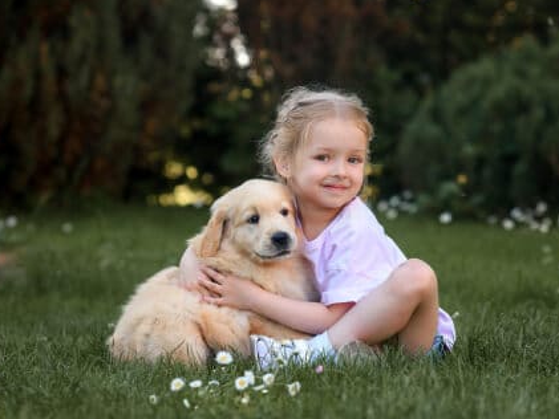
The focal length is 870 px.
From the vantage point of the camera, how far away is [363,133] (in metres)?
3.60

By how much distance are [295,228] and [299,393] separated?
850mm

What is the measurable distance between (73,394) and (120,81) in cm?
607

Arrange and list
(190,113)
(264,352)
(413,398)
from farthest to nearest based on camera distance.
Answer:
(190,113)
(264,352)
(413,398)

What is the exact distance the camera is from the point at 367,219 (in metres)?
3.49

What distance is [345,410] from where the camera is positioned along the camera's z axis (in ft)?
8.50

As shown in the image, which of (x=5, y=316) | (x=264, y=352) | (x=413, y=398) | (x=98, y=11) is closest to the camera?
(x=413, y=398)

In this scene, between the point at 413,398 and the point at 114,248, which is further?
the point at 114,248

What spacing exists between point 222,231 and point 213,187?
8.23 metres

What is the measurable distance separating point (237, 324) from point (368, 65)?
840 cm

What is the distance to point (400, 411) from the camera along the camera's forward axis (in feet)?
8.39

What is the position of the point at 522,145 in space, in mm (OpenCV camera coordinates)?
(2415, -640, 8576)

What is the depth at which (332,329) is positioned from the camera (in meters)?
3.34

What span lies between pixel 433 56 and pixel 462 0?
991mm

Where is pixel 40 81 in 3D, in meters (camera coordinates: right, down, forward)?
(-2.29, -1.23, 8.35)

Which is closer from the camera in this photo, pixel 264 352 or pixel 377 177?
pixel 264 352

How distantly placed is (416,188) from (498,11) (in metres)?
3.82

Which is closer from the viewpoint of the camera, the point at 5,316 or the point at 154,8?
the point at 5,316

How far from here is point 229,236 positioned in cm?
357

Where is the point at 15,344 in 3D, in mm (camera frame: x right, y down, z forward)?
(-1156, 590, 3837)

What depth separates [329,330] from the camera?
3.35 meters

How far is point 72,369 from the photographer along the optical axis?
323 cm

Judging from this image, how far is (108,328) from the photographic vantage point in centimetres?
434
